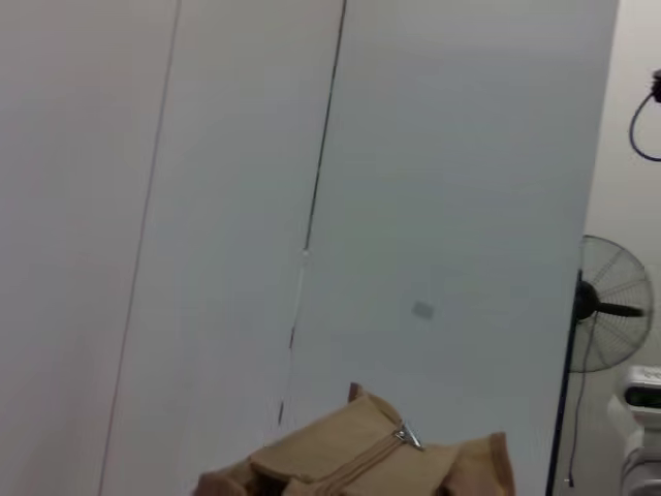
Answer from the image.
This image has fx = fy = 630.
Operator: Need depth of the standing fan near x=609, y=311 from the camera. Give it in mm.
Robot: 2533 millimeters
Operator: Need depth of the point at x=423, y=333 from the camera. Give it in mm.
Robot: 944 millimeters
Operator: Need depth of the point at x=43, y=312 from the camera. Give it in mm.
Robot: 538 millimeters
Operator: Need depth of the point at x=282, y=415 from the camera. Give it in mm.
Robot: 1020 millimeters
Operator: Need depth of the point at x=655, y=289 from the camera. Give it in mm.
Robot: 2439 millimeters
